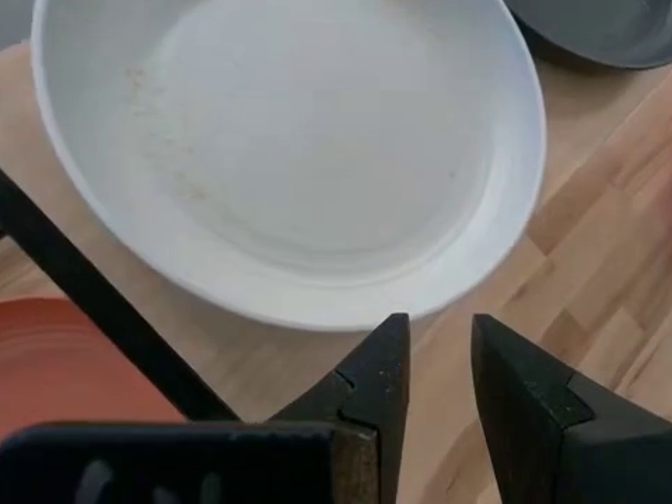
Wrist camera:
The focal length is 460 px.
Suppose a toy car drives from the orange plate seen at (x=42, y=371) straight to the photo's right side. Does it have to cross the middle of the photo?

Yes

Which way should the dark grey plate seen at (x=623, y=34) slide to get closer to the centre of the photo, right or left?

Left

